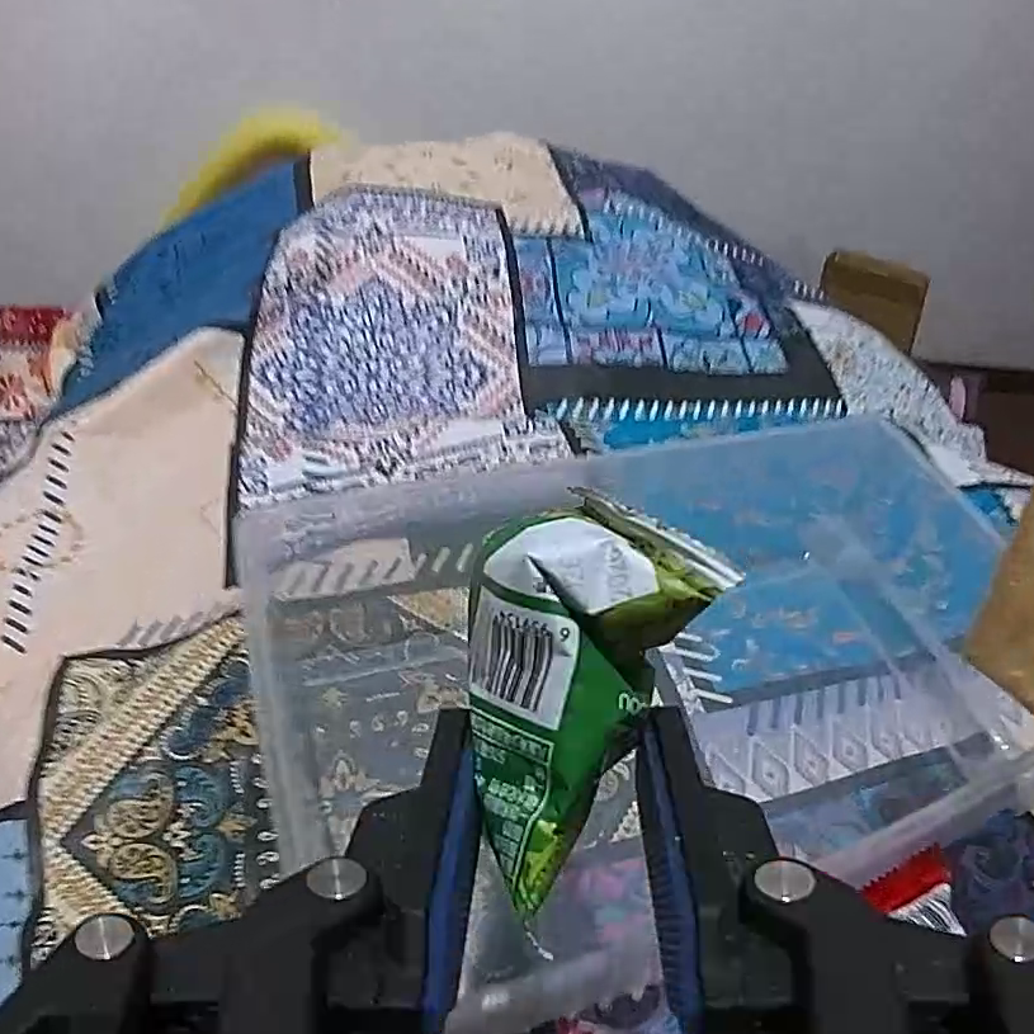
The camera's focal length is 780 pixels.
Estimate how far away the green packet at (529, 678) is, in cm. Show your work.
Physical size ~ 2.7 cm
Endpoints: (469, 642), (631, 741)
Size in the image = sqrt((631 - 469)**2 + (741 - 642)**2) = 190 px
Depth = focal length * physical size / size in the image = 780 * 2.7 / 190 = 11.1 cm
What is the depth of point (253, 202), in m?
0.525
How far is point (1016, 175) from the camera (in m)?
1.476
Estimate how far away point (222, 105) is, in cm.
108.3
